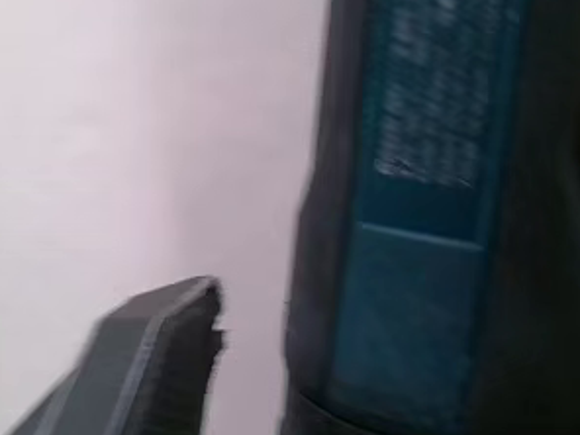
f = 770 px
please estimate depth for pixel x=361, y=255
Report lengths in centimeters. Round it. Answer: 8 centimeters.
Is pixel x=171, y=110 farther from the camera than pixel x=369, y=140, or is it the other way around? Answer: Pixel x=171, y=110.
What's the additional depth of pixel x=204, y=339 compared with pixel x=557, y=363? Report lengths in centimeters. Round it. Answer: 2 centimeters.
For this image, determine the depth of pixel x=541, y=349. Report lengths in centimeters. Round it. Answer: 7 centimeters.
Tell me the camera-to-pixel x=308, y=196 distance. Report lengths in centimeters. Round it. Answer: 8 centimeters.
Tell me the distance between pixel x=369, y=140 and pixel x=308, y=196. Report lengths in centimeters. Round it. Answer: 1 centimeter.
